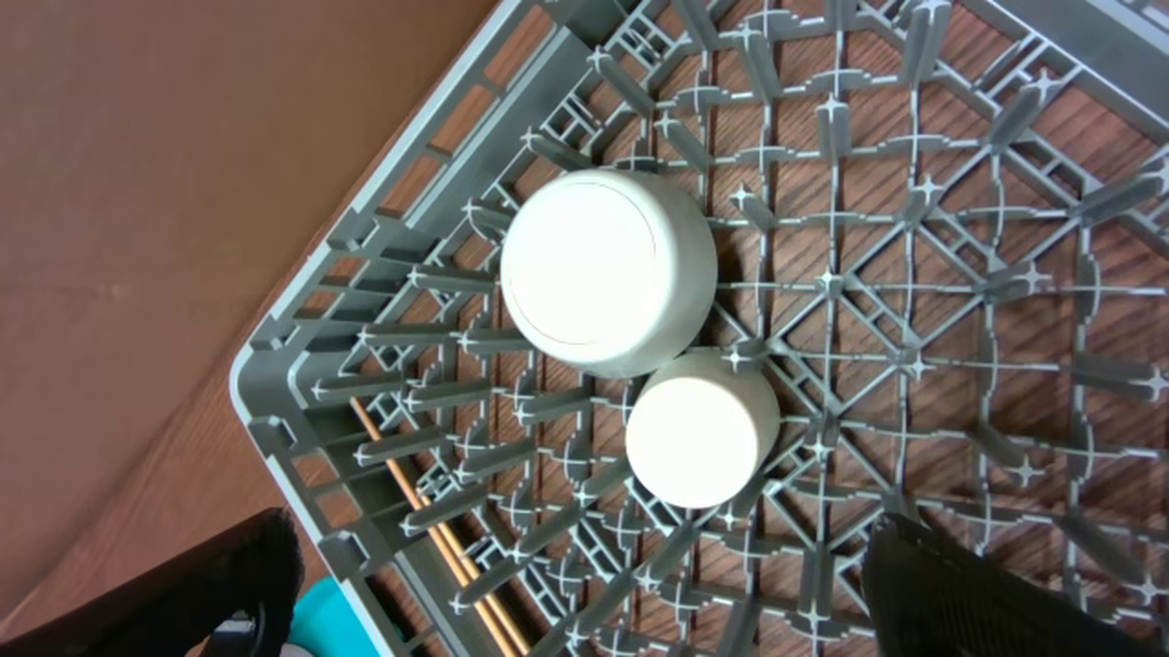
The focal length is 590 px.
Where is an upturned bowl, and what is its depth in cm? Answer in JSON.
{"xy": [607, 271], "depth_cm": 29.1}
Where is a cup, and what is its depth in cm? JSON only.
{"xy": [704, 429], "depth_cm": 25.6}
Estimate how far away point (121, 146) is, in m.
0.345
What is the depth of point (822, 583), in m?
0.308
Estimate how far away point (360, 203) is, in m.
0.353
